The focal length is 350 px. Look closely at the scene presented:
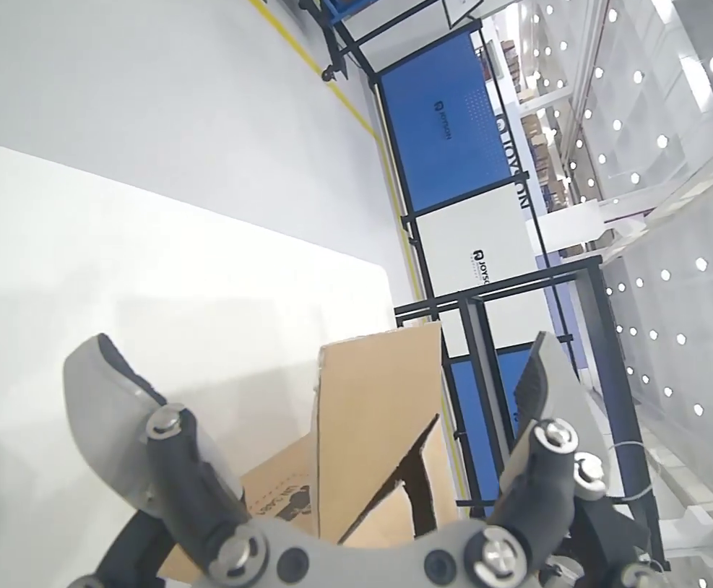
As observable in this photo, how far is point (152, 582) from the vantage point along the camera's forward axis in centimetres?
7.2

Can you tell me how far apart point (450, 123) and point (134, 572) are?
3512 millimetres

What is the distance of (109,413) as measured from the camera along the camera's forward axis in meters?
0.08

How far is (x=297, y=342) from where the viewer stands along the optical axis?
472 millimetres

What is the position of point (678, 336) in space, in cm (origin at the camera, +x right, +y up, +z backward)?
(491.7, -63.0, -485.7)

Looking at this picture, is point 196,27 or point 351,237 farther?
point 351,237

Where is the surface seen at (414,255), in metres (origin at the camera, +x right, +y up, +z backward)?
(0.539, 0.357, -3.247)

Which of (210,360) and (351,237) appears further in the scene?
(351,237)

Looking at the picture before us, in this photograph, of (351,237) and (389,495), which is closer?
(389,495)

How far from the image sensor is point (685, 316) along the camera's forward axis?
15.414 ft

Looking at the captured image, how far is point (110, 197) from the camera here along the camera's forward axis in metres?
0.29

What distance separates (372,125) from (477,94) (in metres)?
0.95

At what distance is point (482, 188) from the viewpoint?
2966 millimetres

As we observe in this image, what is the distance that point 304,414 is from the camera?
443 millimetres

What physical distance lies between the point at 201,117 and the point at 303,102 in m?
1.01

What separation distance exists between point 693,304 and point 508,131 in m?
4.19

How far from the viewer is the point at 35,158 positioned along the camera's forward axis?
24.7 centimetres

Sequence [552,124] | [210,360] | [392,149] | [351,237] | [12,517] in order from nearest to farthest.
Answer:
[12,517], [210,360], [351,237], [392,149], [552,124]

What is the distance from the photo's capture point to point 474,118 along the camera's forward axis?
3.01 meters

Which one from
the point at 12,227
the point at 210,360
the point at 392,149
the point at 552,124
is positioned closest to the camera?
the point at 12,227

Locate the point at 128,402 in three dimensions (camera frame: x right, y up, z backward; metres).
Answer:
(-0.053, -0.025, -0.078)

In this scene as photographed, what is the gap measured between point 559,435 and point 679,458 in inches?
276.14

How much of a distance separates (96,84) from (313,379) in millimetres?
1156
